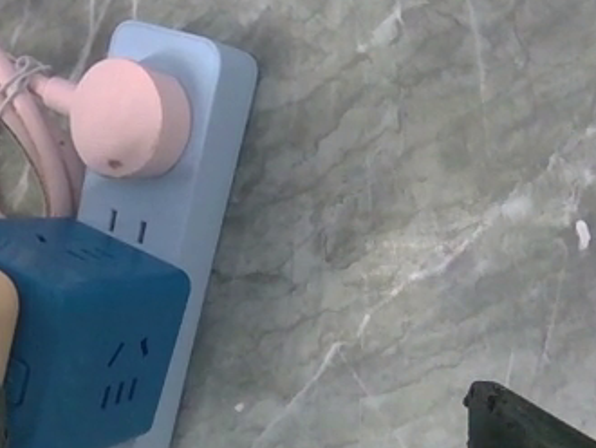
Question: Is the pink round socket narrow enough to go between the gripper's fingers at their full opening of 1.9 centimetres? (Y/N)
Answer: N

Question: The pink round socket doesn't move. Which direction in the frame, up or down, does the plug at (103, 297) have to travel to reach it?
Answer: up

